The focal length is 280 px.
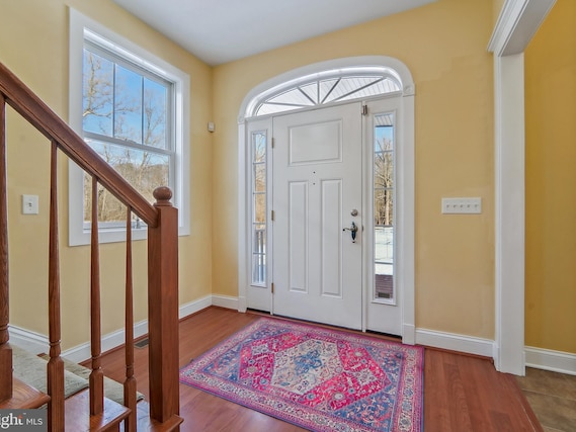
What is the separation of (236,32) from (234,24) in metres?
0.11

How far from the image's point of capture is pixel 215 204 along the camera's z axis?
10.5 ft

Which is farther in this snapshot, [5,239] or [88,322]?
[88,322]

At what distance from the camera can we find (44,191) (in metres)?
1.87

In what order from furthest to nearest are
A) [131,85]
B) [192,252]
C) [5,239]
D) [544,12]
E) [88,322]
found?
[192,252]
[131,85]
[88,322]
[544,12]
[5,239]

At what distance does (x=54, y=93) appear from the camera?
192cm

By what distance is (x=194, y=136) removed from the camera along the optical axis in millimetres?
2995

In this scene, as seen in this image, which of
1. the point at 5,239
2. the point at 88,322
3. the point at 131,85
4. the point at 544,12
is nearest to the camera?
the point at 5,239

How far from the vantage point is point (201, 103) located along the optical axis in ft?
10.1

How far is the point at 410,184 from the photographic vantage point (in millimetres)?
2209

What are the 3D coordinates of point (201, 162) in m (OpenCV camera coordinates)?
(-0.93, -0.59, 3.08)

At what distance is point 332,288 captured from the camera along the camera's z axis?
259 centimetres

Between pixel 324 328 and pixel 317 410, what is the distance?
3.43ft

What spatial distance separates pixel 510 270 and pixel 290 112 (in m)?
2.24

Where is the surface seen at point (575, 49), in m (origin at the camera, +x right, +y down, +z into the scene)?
(1.89, -1.10, 1.73)

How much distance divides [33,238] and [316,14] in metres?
2.64

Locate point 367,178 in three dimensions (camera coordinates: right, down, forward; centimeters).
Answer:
(71, -33, 242)

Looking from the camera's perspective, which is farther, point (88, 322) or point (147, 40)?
point (147, 40)

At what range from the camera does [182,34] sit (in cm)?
264

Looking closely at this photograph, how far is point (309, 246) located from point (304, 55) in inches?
72.9

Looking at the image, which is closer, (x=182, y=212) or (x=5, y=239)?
(x=5, y=239)

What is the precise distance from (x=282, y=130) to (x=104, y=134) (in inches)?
59.7

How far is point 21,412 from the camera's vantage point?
0.78 m
